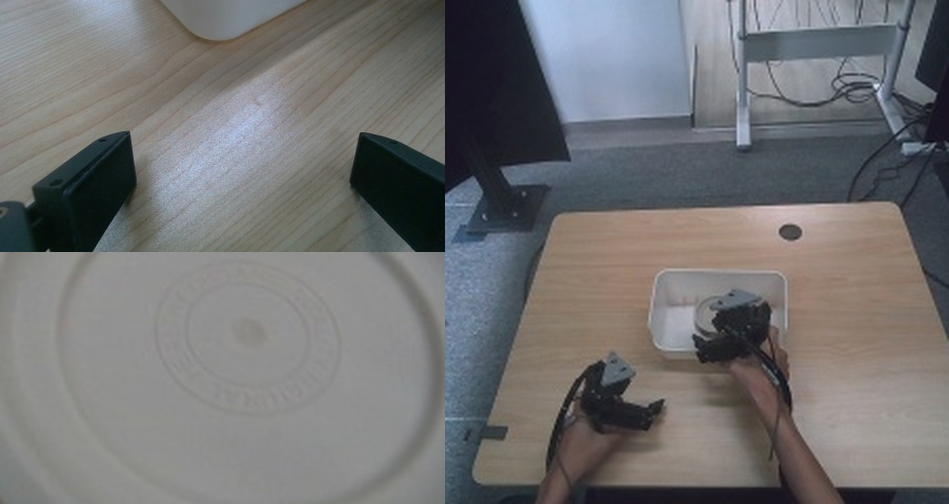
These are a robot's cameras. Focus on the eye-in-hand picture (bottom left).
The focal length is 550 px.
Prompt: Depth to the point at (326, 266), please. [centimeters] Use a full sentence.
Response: The distance from the camera to the point at (326, 266) is 8.5 cm.

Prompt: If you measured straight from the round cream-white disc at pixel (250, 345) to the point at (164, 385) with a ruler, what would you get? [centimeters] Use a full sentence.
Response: distance from the round cream-white disc at pixel (250, 345) to the point at (164, 385) is roughly 1.4 cm

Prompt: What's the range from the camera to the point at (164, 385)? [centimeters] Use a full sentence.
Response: By my estimate, the point at (164, 385) is 7.2 cm from the camera.

